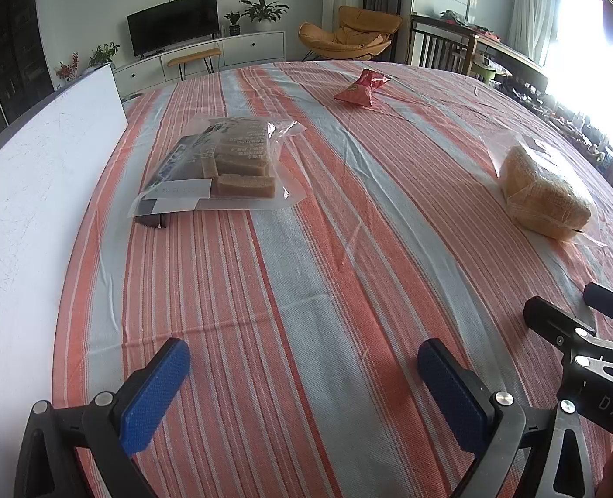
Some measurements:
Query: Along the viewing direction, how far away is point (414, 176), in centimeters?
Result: 19.1 cm
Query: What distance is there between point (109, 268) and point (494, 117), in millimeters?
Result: 529 mm
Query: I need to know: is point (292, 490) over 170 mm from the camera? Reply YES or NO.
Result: NO
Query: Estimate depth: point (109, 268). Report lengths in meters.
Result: 0.135 m
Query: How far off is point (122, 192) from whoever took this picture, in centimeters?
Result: 18.2 cm
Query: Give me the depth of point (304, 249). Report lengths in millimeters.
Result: 144 mm
